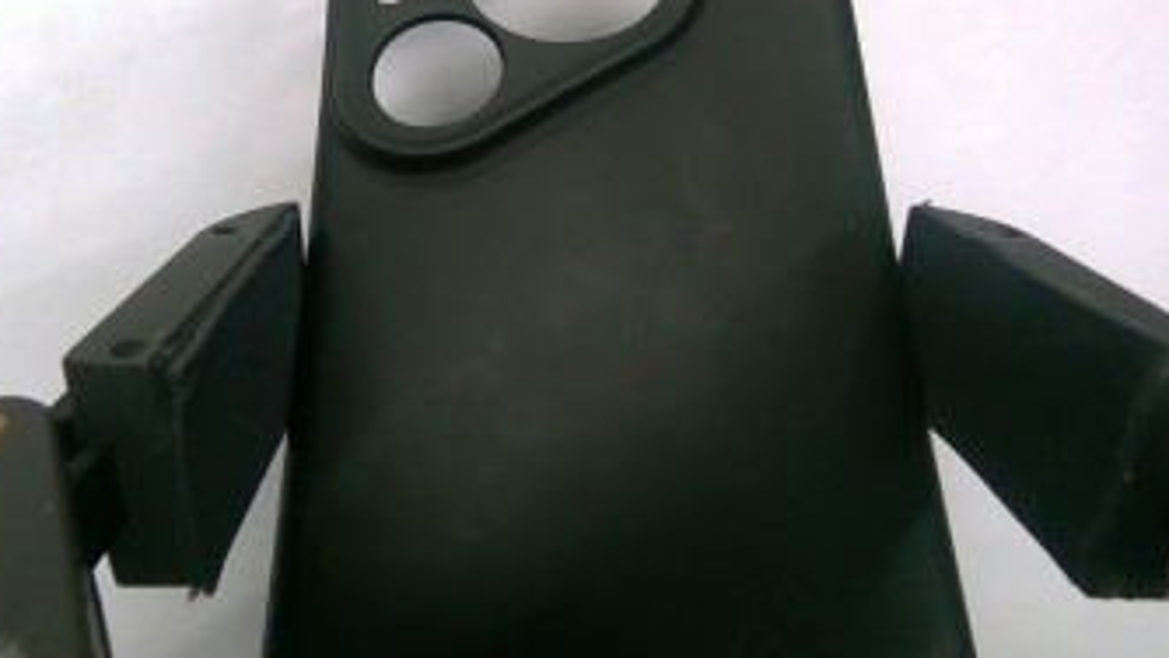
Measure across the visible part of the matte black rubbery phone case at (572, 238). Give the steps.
True size ≈ 7.3 cm
Endpoints: (313, 238), (890, 238)
Size in pixels = 890 - 313 = 577 px
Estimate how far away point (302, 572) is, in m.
0.086
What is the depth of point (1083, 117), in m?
0.158
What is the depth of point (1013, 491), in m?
0.078
